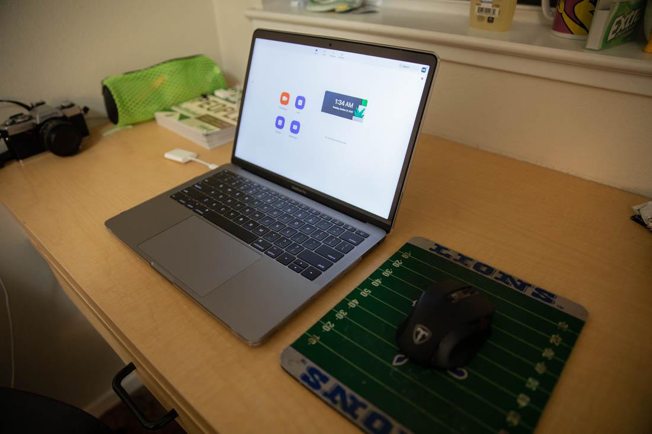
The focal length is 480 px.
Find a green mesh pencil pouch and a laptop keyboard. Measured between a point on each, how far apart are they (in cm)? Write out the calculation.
Green mesh pencil pouch: at (159, 87), depth ≈ 94.4 cm
Laptop keyboard: at (272, 221), depth ≈ 61.6 cm
Gap in the image plane ≈ 36.5 cm
Depth gap = 94.4 - 61.6 = 32.8 cm
Total distance = sqrt(gap in the image plane^2 + depth gap^2) = sqrt(36.5^2 + 32.8^2) = 49.1 cm
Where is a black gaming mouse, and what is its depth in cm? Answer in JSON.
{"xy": [446, 325], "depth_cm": 43.3}
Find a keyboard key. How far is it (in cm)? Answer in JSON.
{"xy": [230, 227], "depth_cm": 61.1}
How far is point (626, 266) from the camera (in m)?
0.55
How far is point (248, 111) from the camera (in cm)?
71.7
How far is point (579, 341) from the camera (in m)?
0.47
